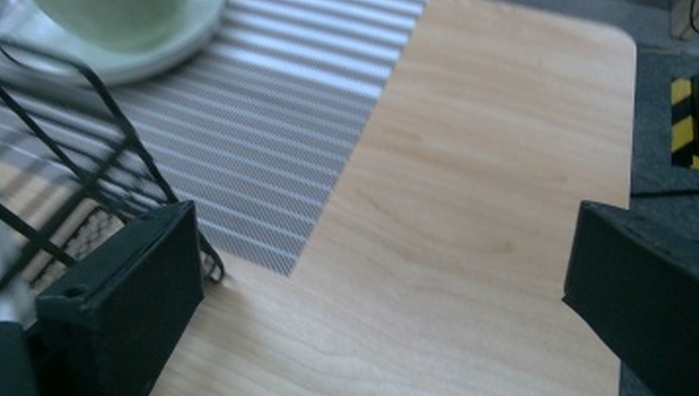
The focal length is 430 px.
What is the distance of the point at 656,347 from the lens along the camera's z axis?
6.9 centimetres

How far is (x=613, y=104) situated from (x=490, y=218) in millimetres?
145

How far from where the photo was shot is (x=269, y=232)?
0.843ft

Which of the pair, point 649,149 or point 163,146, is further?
point 649,149

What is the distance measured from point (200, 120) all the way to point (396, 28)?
180mm

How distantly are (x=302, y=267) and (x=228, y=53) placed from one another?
0.653ft

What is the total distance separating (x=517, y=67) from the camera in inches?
13.12

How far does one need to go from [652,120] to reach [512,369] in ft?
3.71

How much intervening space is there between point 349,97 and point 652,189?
36.86 inches

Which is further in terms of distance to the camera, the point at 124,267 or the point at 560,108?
the point at 560,108

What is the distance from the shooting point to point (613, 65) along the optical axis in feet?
1.10

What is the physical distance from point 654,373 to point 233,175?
0.815ft

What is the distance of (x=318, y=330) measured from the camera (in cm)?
22.6

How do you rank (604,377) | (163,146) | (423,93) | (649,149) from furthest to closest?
1. (649,149)
2. (423,93)
3. (163,146)
4. (604,377)

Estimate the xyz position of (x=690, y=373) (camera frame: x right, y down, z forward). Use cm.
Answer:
(5.1, 2.6, 6.3)

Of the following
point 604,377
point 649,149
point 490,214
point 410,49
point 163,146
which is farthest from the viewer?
point 649,149

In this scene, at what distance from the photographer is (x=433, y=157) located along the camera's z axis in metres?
0.29

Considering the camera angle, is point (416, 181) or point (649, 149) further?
point (649, 149)

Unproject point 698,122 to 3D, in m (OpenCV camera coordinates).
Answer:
(0.846, -0.183, 1.027)

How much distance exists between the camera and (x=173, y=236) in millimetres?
76

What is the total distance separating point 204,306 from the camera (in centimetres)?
23.3

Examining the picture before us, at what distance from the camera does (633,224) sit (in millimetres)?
76

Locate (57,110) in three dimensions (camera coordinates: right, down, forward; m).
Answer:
(-0.217, -0.065, 0.312)
